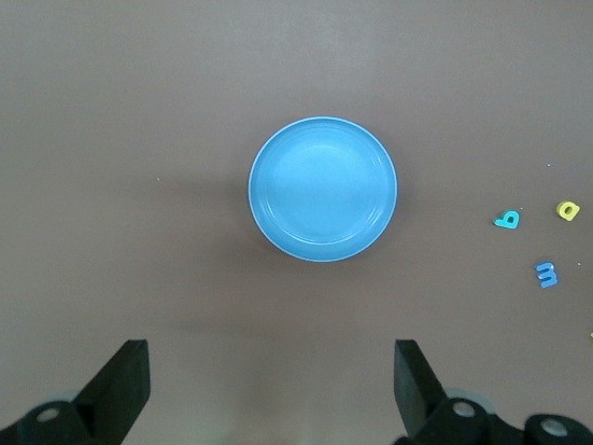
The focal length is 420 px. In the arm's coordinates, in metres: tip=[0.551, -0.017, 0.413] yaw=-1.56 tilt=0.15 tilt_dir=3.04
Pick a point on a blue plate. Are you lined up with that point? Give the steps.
Blue plate: pixel (323, 178)
Going straight down, the gripper lands at: (296, 165)
Error right in the picture ≈ 0.035 m
Error up in the picture ≈ -0.018 m
Picture right, in the arm's axes = (cos(yaw), sin(yaw)) = (cos(-1.56), sin(-1.56)) = (0.011, -1.000)
Picture up, in the arm's axes = (-sin(yaw), cos(yaw)) = (1.000, 0.011)
Move = error right × picture right + error up × picture up = 0.035 × (0.011, -1.000) + (-0.018) × (1.000, 0.011) = (-0.018, -0.035) m
New position = tip + move = (0.551, -0.017) + (-0.018, -0.035) = (0.533, -0.052) m
Length of the move = √((-0.018)² + (-0.035)²) = 0.039 m
Lined up (within 0.02 m)? 0.039 ≥ 0.02, so no
